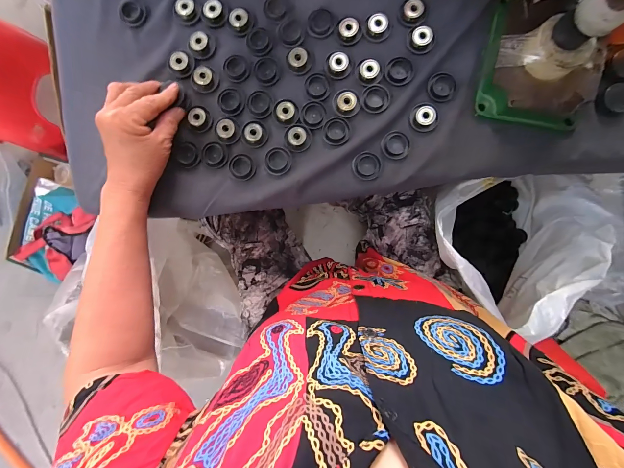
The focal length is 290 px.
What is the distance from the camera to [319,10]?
35.5 cm

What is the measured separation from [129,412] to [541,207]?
684mm

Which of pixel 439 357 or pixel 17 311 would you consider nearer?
pixel 439 357

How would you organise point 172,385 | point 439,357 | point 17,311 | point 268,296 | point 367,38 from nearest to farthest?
1. point 439,357
2. point 172,385
3. point 367,38
4. point 268,296
5. point 17,311

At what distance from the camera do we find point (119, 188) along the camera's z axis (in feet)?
1.053

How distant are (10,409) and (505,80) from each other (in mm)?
1507

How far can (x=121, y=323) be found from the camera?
0.319 m

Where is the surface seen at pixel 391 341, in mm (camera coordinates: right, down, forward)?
(73, 99, 267)

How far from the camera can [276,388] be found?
0.242 meters

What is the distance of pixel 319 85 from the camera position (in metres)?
0.358

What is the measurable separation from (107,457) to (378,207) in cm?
40.2

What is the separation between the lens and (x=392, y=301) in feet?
1.087

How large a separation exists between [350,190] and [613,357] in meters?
1.020

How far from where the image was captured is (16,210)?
79.2 cm

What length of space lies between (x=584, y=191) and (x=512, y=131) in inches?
11.34

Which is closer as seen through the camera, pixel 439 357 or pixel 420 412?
pixel 420 412

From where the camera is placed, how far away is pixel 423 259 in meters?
0.439

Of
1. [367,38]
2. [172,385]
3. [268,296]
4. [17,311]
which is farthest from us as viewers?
[17,311]

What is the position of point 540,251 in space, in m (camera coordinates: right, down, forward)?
(0.415, 0.032, 0.529)

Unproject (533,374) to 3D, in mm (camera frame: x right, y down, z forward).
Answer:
(171, 109, 226)

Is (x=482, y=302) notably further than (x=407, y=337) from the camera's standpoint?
Yes

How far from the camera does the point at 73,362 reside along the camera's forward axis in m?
0.293

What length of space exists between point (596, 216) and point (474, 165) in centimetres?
30.2
